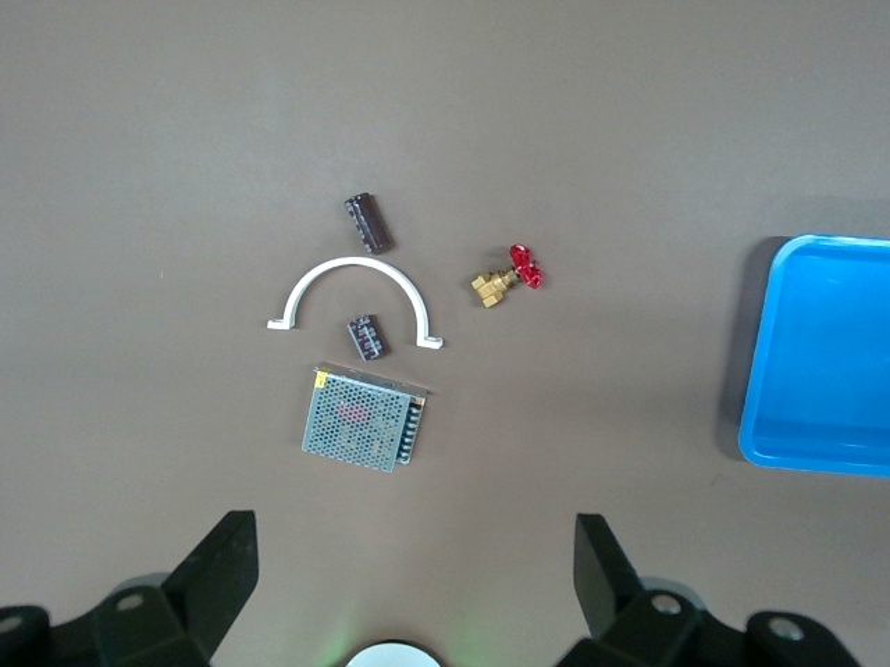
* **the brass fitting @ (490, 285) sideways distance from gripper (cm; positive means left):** -5.4
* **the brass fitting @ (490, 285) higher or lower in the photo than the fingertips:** higher
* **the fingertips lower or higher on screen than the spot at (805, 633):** higher
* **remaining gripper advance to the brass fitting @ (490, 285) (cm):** 43.8
